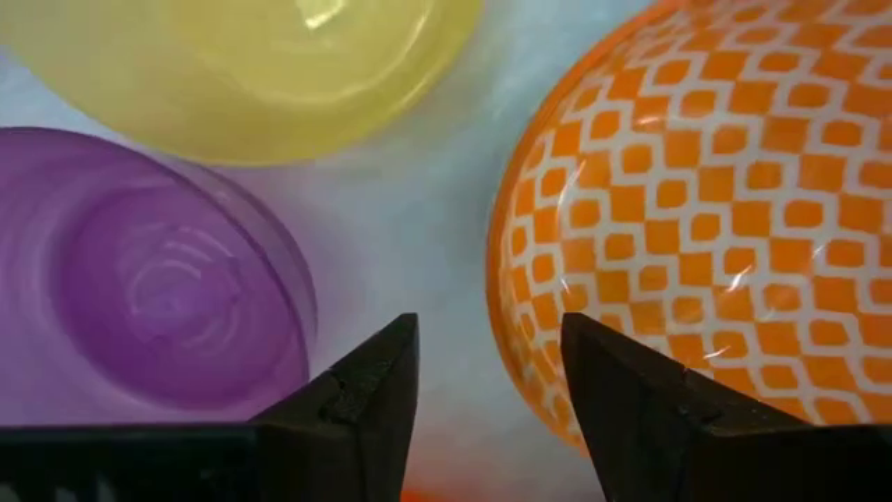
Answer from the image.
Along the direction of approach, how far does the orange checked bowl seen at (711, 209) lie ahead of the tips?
4.4 cm from the fingertips.

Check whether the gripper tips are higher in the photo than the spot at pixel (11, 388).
Yes.

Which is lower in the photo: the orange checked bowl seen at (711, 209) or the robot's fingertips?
In the photo, the robot's fingertips appear lower than the orange checked bowl seen at (711, 209).

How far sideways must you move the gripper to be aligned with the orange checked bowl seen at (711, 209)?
Just about 7.3 cm to the right.

